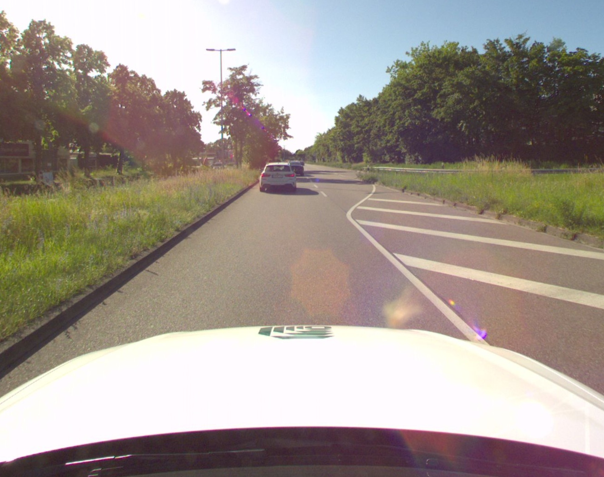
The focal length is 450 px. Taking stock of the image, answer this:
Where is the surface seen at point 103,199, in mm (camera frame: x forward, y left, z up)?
(11450, 5187, 1006)

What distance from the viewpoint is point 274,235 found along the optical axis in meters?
9.16

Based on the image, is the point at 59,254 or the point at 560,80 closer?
the point at 59,254

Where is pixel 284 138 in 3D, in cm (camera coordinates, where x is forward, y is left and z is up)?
(7045, 284, 1601)

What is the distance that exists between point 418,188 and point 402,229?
10.1 m

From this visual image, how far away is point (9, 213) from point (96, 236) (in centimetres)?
128

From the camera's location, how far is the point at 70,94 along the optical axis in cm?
4704

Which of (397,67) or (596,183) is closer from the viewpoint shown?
(596,183)

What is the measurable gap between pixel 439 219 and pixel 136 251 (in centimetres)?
756

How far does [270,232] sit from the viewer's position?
9604 millimetres

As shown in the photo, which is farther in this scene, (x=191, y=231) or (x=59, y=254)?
(x=191, y=231)

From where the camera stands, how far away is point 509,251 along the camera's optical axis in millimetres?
7487

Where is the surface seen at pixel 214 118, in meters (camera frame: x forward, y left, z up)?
(42.38, 8.67, 11.66)

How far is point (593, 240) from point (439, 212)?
4741 millimetres

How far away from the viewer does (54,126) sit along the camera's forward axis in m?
38.0

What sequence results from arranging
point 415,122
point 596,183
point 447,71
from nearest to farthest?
point 596,183, point 447,71, point 415,122

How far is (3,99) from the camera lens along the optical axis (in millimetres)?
31528

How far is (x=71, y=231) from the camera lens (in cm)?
697

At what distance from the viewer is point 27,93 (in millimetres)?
32827

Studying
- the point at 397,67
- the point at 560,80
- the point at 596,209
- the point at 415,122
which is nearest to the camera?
the point at 596,209

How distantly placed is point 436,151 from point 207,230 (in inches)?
1729

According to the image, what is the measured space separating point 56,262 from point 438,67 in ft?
161

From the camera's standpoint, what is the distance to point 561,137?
38.9 meters
